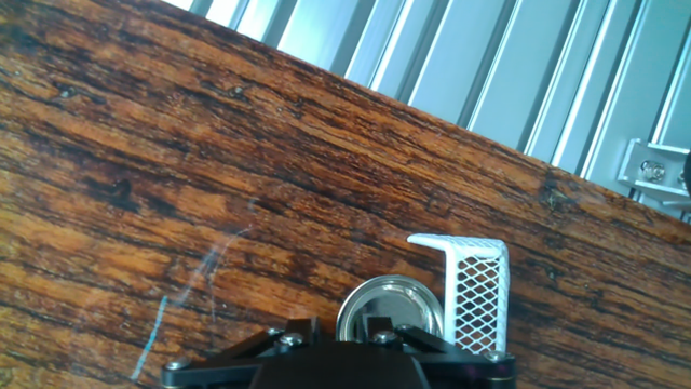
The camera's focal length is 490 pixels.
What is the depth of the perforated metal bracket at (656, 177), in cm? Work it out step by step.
Physical size ≈ 3.2 cm
Opposite edges: (653, 197), (663, 146)
Size in pixels = √((663 − 653)² + (197 − 146)²) = 52 px
Distance = focal length × physical size ÷ size in pixels = 490 × 3.2 ÷ 52 = 30.2 cm
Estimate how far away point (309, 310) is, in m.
0.268
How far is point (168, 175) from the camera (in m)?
0.257
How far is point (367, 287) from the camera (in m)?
0.269
